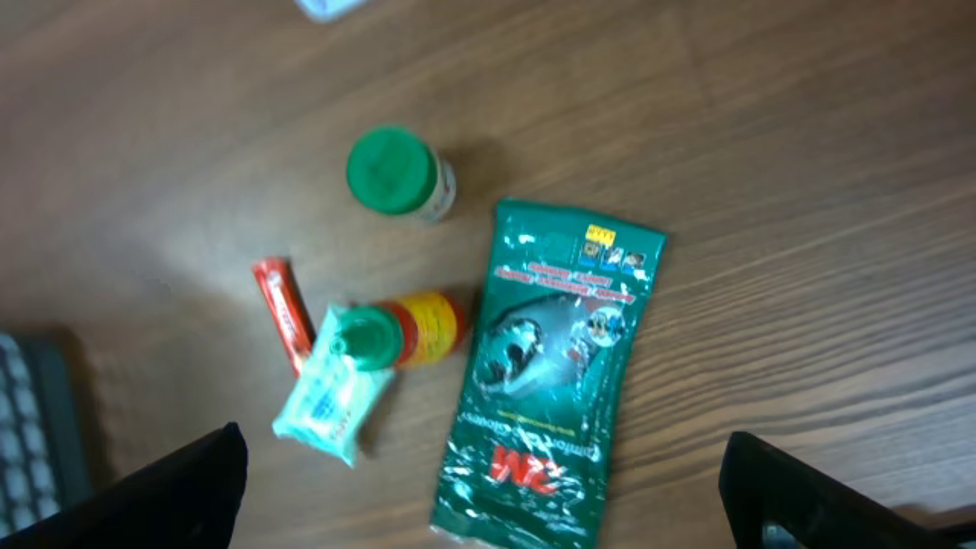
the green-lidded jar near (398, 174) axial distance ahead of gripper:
0.292 m.
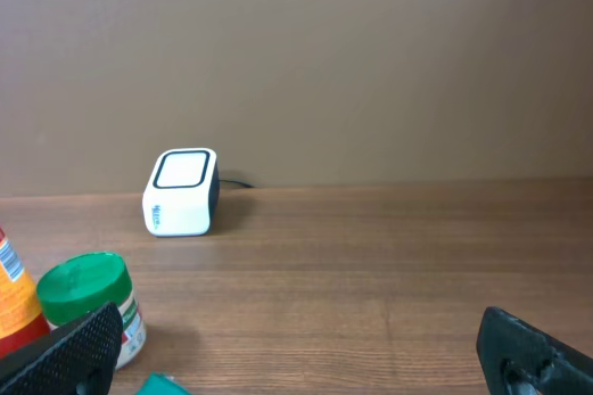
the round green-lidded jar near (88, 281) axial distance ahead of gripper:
0.159 m.
